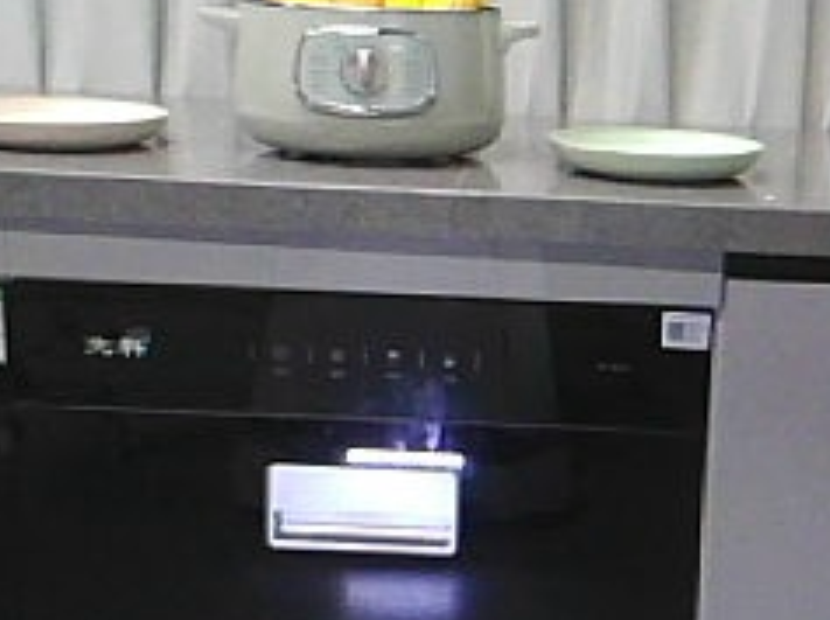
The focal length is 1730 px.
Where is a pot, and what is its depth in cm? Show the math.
Pixel: (337, 82)
Edge pixels: (233, 75), (503, 87)
Apparent size = sqrt((503 - 233)**2 + (87 - 75)**2) = 270 px
Physical size ~ 23.9 cm
Depth = focal length * physical size / apparent size = 1730 * 23.9 / 270 = 153.1 cm
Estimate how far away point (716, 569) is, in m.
1.523
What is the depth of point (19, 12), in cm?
201.1
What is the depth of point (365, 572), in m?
1.522
